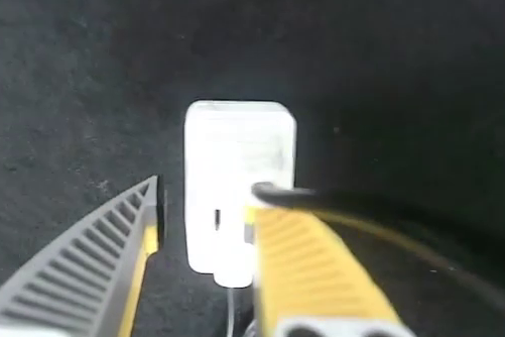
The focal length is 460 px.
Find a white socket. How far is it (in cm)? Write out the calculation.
Location: (237, 156)
Edge pixels: (237, 287), (240, 101)
Apparent span = √((240 − 237)² + (287 − 101)²) = 186 px
Real span ≈ 4.6 cm
Distance from the camera = focal length × real span / apparent span = 460 × 4.6 / 186 = 11.4 cm
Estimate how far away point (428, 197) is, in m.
0.120
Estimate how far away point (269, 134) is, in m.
0.103
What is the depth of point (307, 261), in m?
0.092
